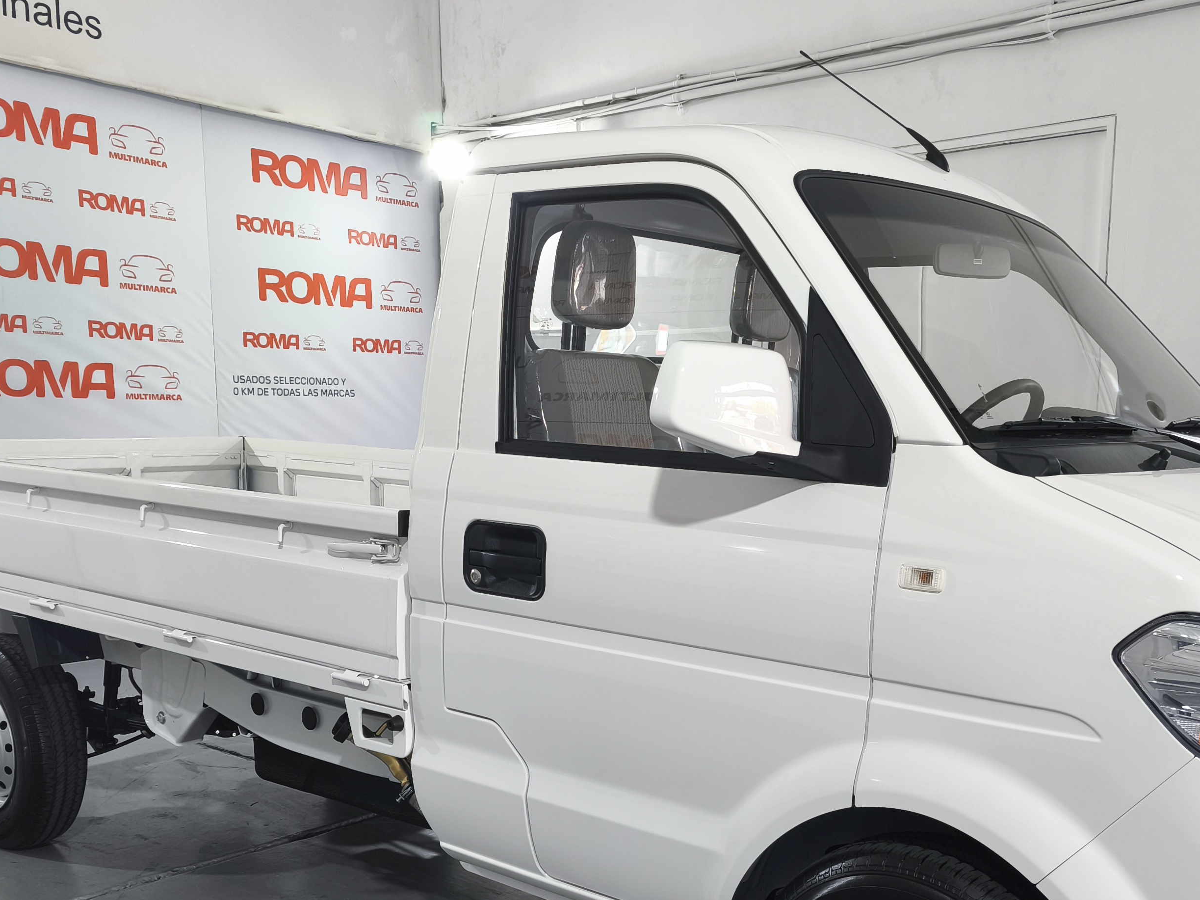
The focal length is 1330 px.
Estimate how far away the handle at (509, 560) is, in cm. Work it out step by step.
Edges: (463, 560), (545, 560)
Actual size ≈ 15.0 cm
Size in the image = 545 - 463 = 82 px
Depth = focal length × actual size / size in the image = 1330 × 15.0 / 82 = 243.3 cm
